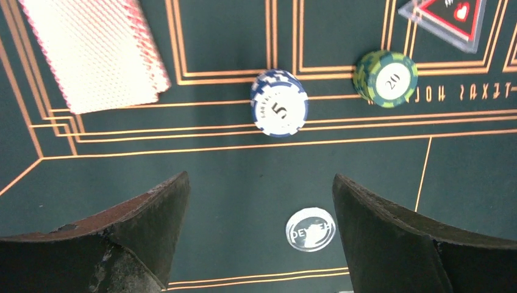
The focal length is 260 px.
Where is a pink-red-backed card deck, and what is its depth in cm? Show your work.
Location: (97, 52)
Edge pixels: (49, 66), (148, 25)
Size in the image = √((148 - 49)² + (66 - 25)²) = 107 px
Actual size ≈ 7.4 cm
Depth = focal length · actual size / size in the image = 260 · 7.4 / 107 = 18.0 cm
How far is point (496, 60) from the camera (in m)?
0.220
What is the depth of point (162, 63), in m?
0.200
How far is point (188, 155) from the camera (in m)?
0.229
